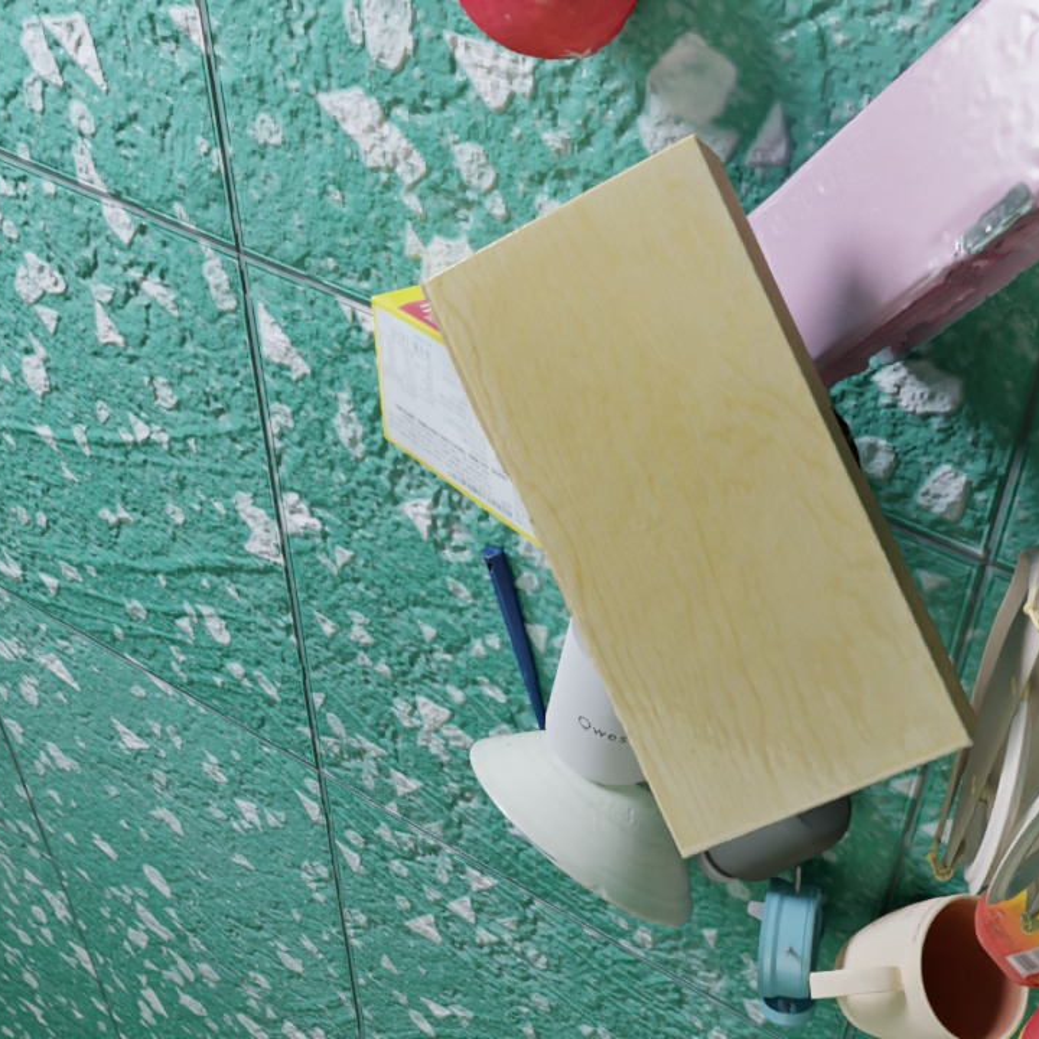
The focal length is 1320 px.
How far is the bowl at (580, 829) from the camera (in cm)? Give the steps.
Edges: (470, 749), (692, 908)
Actual size ~ 17.4 cm
Size in the image = sqrt((692 - 470)**2 + (908 - 749)**2) = 273 px
Distance from the camera = focal length * actual size / size in the image = 1320 * 17.4 / 273 = 84.1 cm
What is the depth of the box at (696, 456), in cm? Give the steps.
Edges: (559, 204), (833, 803)
Actual size ~ 27.6 cm
Size in the image = sqrt((833 - 559)**2 + (803 - 204)**2) = 659 px
Distance from the camera = focal length * actual size / size in the image = 1320 * 27.6 / 659 = 55.3 cm
